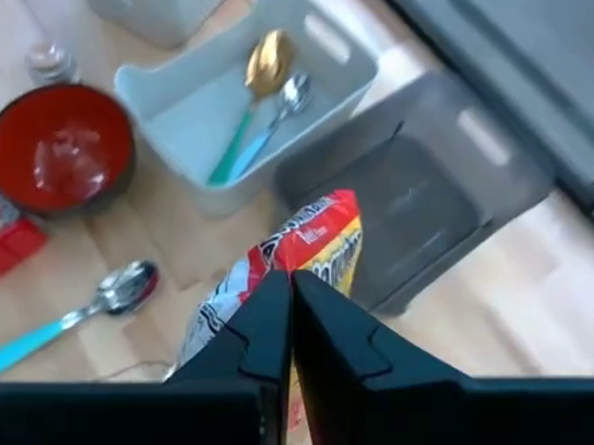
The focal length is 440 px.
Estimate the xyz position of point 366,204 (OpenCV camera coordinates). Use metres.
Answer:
(0.064, -0.017, 0.415)

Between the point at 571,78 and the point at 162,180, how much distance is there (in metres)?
0.443

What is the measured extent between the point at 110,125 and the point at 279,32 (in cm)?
18.7

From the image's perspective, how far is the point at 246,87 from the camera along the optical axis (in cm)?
43.6

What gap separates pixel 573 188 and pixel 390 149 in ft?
0.580

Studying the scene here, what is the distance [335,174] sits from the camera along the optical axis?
0.420 meters

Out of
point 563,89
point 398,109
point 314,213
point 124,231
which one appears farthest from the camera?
point 563,89

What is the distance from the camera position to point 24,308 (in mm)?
334

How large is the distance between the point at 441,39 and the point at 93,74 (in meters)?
0.374

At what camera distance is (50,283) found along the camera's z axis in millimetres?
344

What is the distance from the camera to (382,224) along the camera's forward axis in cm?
41.0

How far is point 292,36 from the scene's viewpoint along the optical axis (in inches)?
16.82

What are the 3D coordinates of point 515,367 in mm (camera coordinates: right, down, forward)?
(181, 121, 382)

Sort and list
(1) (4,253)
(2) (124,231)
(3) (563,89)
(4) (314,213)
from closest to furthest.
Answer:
(4) (314,213) → (1) (4,253) → (2) (124,231) → (3) (563,89)

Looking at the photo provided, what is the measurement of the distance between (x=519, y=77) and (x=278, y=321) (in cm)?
50.7

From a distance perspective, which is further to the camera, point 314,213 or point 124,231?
point 124,231

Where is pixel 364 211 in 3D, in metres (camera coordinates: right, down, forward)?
(0.061, -0.011, 0.412)

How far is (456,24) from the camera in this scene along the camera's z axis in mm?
504

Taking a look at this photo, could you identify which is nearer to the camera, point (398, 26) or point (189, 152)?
point (189, 152)

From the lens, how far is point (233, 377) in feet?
0.193

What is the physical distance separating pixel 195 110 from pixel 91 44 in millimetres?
137

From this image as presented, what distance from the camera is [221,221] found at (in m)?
0.388

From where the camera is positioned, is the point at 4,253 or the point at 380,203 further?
the point at 380,203
